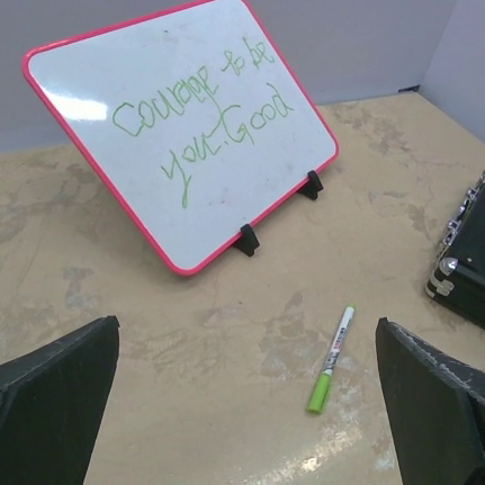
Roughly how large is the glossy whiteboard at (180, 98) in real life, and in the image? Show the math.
True size: about 27.5 cm
Opposite edges: (123, 23), (266, 212)
Apparent size = sqrt((266 - 123)^2 + (212 - 23)^2) = 237 px
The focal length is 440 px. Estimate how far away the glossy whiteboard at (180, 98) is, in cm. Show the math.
Distance = focal length * true size / apparent size = 440 * 27.5 / 237 = 51.1 cm
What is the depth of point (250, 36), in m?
0.616
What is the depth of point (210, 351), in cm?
44.3
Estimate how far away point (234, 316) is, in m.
0.475
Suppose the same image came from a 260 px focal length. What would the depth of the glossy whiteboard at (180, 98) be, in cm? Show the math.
Distance = focal length * true size / apparent size = 260 * 27.5 / 237 = 30.2 cm
